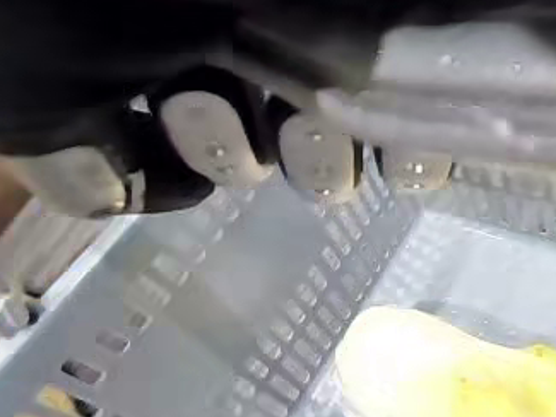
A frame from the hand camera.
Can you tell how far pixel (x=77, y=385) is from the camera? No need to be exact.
I'd estimate 20 centimetres.
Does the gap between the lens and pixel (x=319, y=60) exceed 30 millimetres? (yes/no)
yes
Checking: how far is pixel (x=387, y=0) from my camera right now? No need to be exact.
I'd estimate 6 centimetres.
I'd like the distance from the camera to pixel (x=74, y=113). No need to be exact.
I'd estimate 7 centimetres.
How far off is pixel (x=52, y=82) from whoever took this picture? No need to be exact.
Its depth is about 6 centimetres.
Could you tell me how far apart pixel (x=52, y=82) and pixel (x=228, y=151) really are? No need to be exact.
Straight line: 3 centimetres.
